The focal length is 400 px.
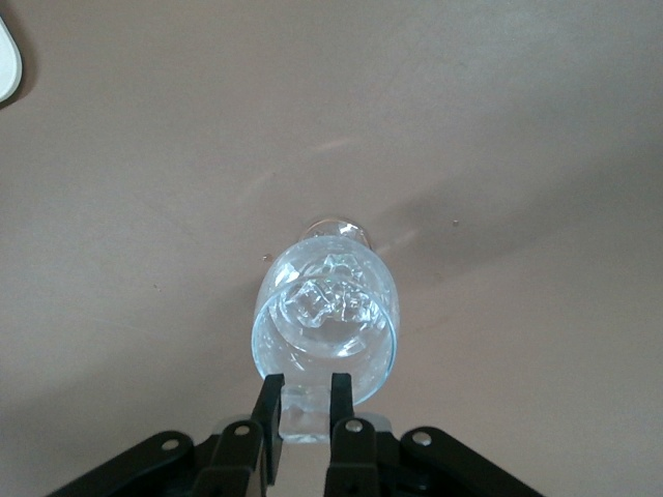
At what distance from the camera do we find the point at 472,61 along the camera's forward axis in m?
0.329

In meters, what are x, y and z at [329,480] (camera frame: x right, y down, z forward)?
(-0.001, 0.051, 0.087)

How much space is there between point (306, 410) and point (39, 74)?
0.378m

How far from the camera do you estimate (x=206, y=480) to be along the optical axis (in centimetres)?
8.8

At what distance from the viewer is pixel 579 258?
1.174ft

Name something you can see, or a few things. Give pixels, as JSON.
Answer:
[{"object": "wine glass", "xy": [326, 310]}]

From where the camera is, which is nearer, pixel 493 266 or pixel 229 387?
pixel 493 266

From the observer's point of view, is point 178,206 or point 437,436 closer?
point 437,436

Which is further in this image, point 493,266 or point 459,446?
point 493,266

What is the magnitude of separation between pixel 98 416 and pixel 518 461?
43.2 cm

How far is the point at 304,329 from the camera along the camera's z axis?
22.8 cm

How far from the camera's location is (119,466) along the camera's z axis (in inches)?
3.93

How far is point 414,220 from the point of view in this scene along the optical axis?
356 mm

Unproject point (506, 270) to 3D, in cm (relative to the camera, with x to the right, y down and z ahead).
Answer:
(15.6, 1.9, 36.3)

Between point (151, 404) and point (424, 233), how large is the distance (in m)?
0.320

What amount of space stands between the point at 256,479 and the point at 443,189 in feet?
0.968

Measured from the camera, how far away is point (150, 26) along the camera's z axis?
33.3 cm

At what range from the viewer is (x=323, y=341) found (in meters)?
0.224
